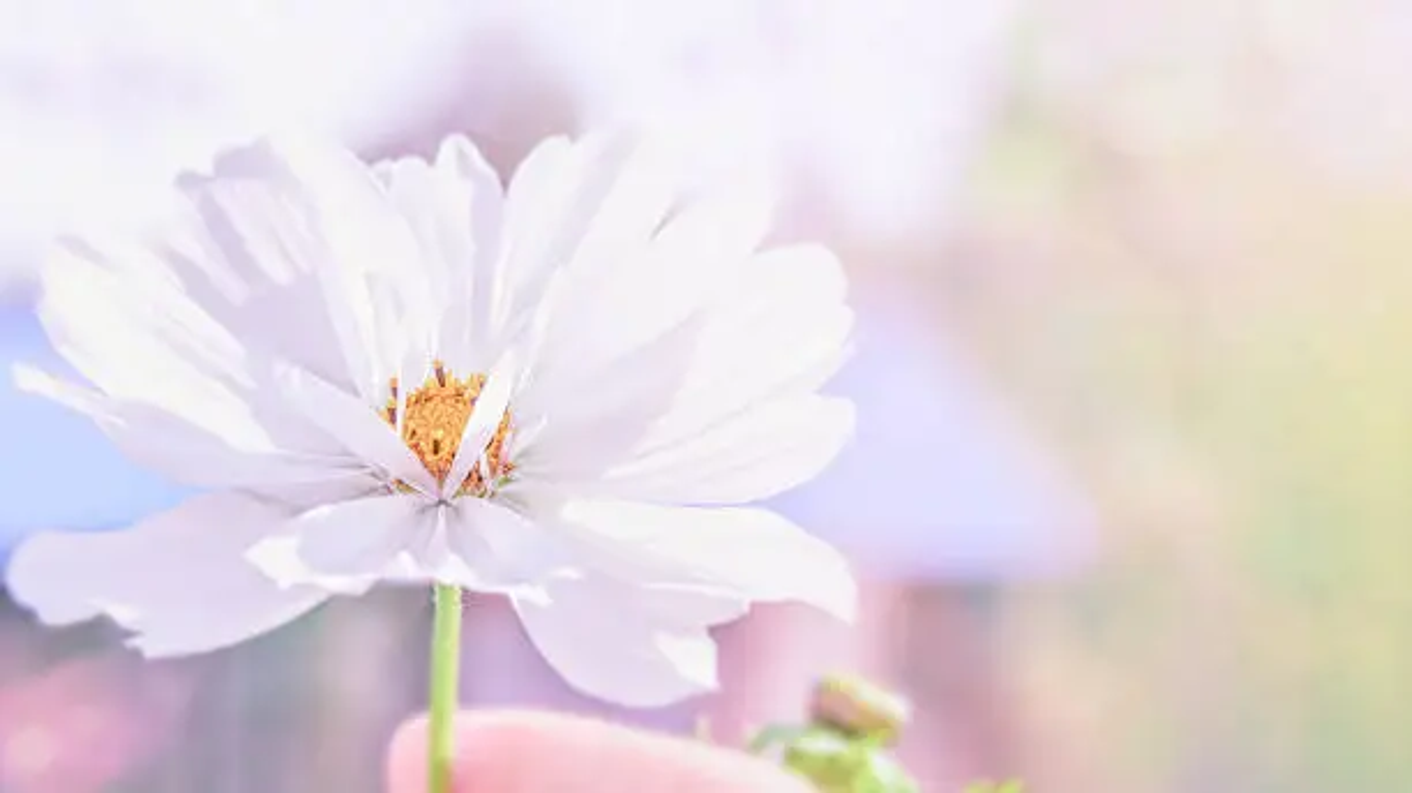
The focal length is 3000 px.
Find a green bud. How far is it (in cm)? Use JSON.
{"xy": [859, 708], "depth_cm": 34.8}
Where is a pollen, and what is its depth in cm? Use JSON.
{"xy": [446, 427], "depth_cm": 28.7}
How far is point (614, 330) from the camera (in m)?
0.27
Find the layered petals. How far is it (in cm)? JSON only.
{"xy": [453, 399], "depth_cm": 28.8}
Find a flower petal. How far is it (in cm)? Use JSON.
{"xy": [194, 443], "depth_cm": 25.8}
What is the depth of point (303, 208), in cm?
28.5
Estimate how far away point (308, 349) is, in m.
0.28
